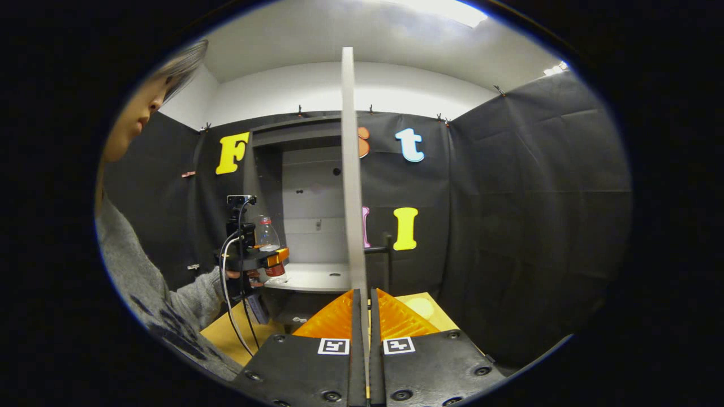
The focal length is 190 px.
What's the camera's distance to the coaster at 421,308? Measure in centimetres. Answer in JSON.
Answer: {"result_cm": 66.7}
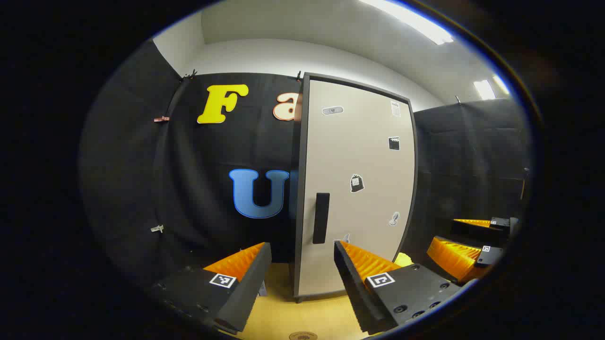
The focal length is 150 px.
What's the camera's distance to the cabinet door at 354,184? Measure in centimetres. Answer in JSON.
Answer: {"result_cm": 36.8}
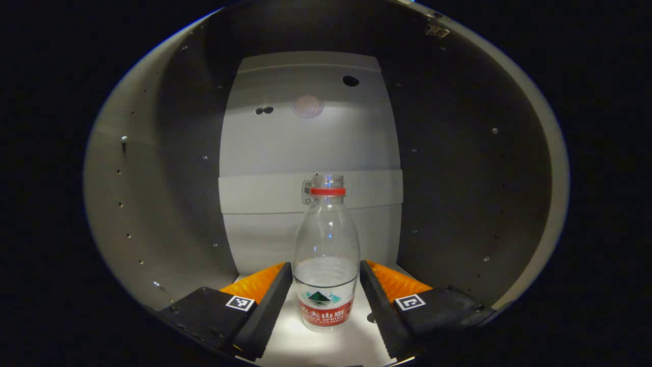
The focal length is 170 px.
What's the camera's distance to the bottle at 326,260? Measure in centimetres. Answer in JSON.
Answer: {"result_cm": 11.8}
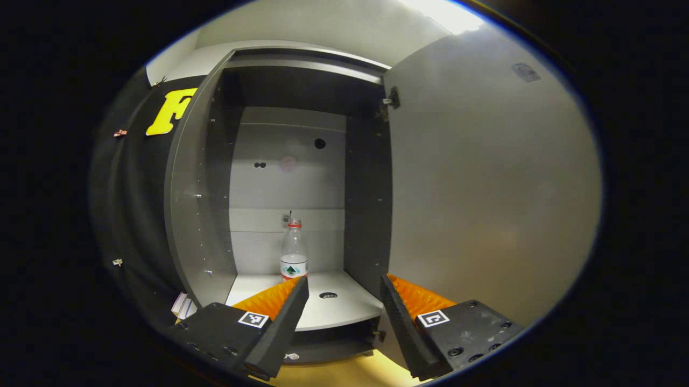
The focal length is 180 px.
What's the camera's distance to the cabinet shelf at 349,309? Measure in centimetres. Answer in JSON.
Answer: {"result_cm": 30.8}
